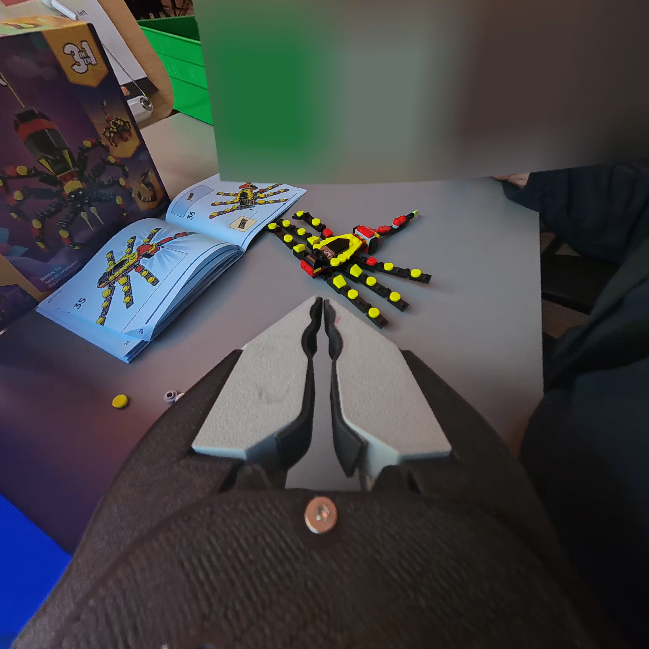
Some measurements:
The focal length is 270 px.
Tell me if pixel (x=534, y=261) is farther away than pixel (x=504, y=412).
Yes.
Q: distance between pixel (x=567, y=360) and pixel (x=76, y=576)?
231 mm.
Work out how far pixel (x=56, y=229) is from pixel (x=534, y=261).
419 mm.
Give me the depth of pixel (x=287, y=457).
72 mm.
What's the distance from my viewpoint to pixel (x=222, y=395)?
78 mm.
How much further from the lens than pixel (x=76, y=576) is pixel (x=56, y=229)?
166 mm.
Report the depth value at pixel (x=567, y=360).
170 mm.
